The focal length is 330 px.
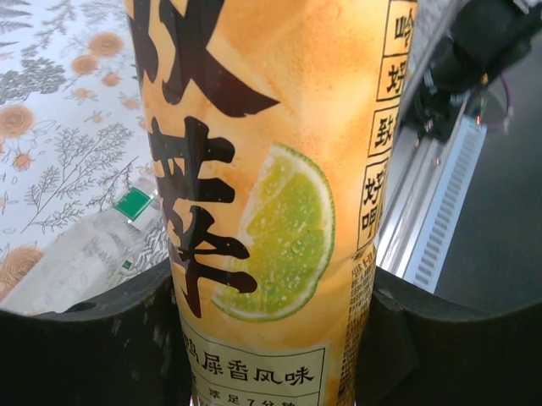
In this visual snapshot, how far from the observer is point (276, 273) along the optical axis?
6.5cm

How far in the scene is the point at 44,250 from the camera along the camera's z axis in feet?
1.08

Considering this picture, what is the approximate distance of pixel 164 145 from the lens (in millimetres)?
64

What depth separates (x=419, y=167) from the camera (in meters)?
0.44

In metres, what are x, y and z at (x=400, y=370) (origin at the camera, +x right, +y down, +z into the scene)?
(0.028, 0.035, 0.069)

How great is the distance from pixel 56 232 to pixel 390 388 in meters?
0.36

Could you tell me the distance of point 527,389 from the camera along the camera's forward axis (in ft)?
0.14

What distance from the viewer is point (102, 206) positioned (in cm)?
35.4

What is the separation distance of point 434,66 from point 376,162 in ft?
1.58

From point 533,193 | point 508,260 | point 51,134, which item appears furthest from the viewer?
point 533,193

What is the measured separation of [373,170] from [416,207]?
390mm

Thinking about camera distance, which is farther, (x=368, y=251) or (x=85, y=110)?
(x=85, y=110)

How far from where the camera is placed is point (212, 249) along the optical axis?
6.6 cm

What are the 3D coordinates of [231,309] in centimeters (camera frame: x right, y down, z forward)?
(-0.8, 2.3, 7.1)

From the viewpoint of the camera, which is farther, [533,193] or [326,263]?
[533,193]

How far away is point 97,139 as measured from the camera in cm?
37.9

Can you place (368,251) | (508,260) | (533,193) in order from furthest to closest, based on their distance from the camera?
(533,193), (508,260), (368,251)

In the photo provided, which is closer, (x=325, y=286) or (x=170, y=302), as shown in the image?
(x=325, y=286)

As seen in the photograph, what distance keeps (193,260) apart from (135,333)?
0.78 inches

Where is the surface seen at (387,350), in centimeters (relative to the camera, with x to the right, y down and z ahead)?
(2.7, 3.4, 7.6)

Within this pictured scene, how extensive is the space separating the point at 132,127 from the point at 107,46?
12.6 centimetres

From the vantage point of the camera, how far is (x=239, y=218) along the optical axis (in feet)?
0.20

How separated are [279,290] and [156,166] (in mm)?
37
